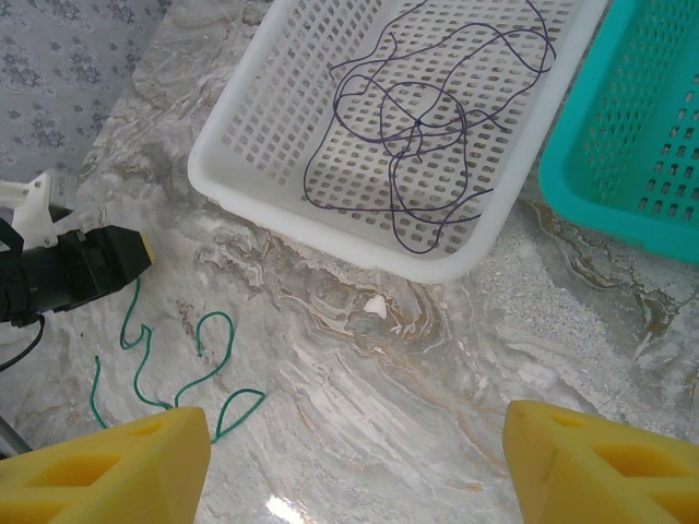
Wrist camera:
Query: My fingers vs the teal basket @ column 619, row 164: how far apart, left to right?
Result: 7.5 in right.
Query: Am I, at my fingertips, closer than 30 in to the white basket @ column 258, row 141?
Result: Yes.
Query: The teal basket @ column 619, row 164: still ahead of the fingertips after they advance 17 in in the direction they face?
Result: No.
